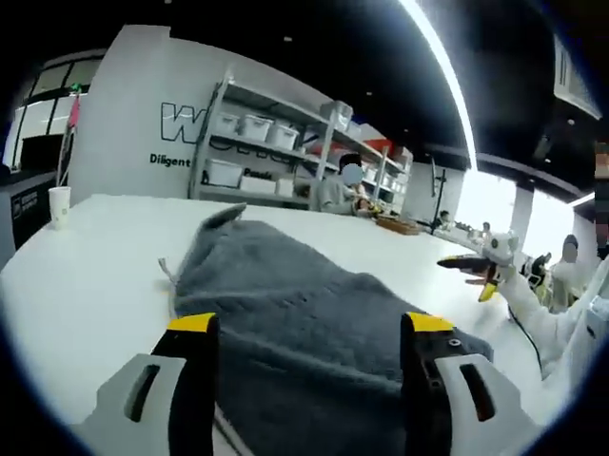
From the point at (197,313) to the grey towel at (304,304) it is 133 millimetres.
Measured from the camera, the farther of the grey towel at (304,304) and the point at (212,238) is the point at (212,238).
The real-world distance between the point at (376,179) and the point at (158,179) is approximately 3508 millimetres.
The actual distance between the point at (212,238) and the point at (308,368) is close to 301 millimetres.
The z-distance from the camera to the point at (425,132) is 3536 millimetres.
